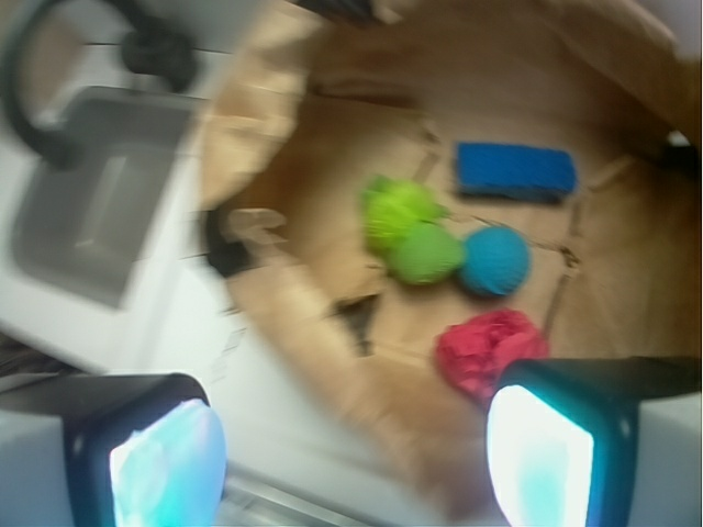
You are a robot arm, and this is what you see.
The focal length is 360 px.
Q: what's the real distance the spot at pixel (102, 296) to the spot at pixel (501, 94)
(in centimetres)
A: My estimate is 33.3 cm.
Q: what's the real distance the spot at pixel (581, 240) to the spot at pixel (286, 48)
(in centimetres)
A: My estimate is 19.6 cm.
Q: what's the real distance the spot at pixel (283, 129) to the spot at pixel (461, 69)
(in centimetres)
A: My estimate is 14.3 cm.
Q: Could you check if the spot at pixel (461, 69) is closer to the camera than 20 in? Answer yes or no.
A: Yes.
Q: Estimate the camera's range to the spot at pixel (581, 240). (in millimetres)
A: That's 211 mm.
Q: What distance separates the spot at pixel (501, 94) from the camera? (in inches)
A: Roughly 8.9 in.
